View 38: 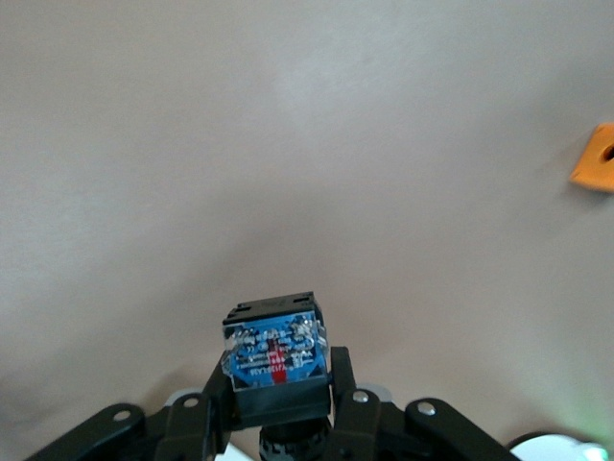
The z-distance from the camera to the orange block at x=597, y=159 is 43.0 cm.
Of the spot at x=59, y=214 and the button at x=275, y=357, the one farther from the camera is the spot at x=59, y=214.
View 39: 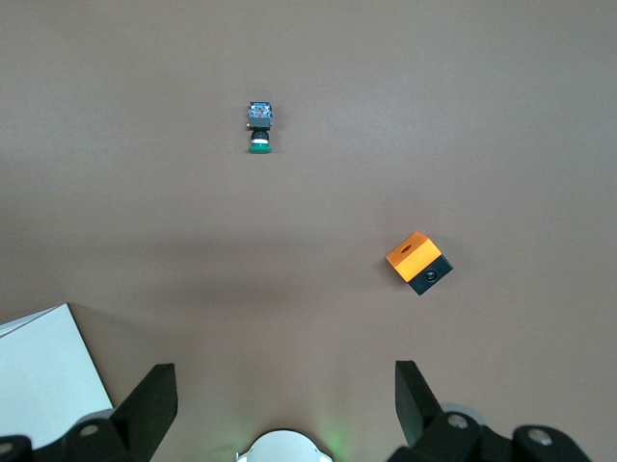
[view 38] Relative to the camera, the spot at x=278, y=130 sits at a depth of 42.7 cm.
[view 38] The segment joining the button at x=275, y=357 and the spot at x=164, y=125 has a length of 36.7 cm.
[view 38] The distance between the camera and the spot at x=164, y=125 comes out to 41.8 cm.
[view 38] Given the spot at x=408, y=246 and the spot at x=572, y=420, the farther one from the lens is the spot at x=572, y=420.
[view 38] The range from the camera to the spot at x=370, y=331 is 49.7 cm.
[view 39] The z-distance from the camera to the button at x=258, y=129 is 61.3 cm.
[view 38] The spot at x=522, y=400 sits 54.0 cm from the camera.
